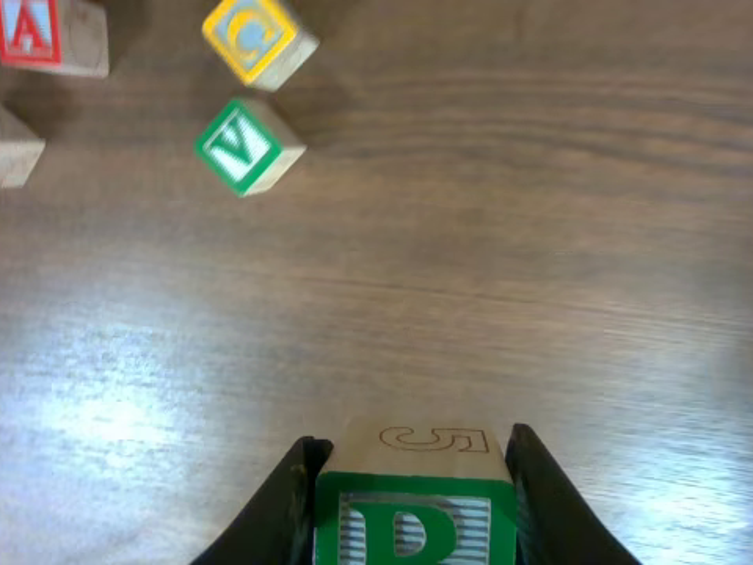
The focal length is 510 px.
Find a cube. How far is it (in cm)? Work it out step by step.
Position in the image: (414, 488)
Edge pixels: (316, 492), (513, 492)
Apparent size = 513 - 316 = 197 px
True size ≈ 2.9 cm
Depth = focal length × true size / apparent size = 510 × 2.9 / 197 = 7.5 cm
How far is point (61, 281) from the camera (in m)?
0.280
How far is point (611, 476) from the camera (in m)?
0.265
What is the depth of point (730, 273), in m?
0.230
